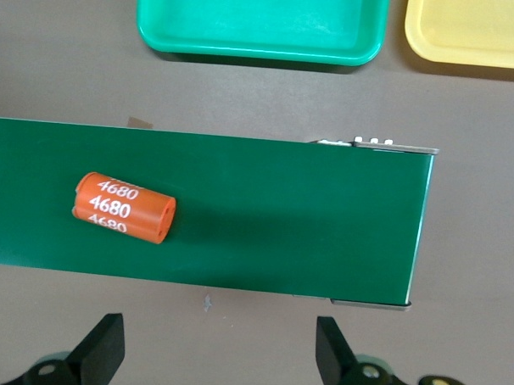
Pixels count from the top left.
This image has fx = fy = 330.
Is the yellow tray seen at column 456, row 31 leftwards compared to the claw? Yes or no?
No
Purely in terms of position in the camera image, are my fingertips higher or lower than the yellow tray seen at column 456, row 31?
Lower
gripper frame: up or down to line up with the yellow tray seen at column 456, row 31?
Up
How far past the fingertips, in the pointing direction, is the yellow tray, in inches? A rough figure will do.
8 inches
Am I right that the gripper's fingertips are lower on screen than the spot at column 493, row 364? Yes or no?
No
